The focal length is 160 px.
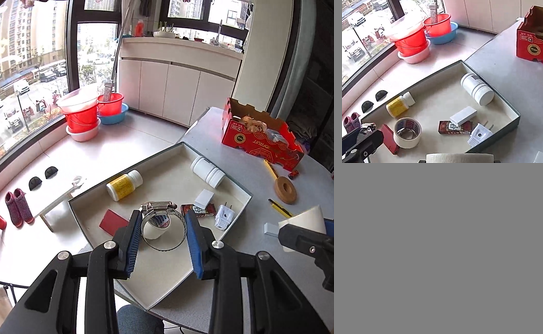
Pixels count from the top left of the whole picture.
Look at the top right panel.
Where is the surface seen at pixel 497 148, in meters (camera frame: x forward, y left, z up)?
(0.251, -0.096, -0.115)

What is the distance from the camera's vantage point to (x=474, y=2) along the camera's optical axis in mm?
1373

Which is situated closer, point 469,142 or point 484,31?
point 469,142

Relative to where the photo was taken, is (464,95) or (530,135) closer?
(530,135)

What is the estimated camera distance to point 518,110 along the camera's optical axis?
29.4cm

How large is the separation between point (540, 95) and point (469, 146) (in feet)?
0.644

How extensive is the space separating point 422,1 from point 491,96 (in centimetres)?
166.8

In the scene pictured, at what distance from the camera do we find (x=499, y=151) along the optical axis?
0.245 metres

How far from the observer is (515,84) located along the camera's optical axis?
13.57 inches

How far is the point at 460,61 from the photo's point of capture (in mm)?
395

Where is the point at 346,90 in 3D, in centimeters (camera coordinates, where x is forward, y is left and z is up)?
(133.6, 91.6, -3.3)

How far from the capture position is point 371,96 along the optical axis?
138.7 centimetres

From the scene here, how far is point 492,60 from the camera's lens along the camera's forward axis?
425mm

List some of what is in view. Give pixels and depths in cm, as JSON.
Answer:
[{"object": "white tape roll", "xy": [407, 132], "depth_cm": 31.2}]

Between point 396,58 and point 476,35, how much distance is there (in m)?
0.850

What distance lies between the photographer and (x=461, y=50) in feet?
4.834

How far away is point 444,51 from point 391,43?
1.903ft

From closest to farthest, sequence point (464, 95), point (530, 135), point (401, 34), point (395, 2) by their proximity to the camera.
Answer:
point (530, 135)
point (464, 95)
point (401, 34)
point (395, 2)
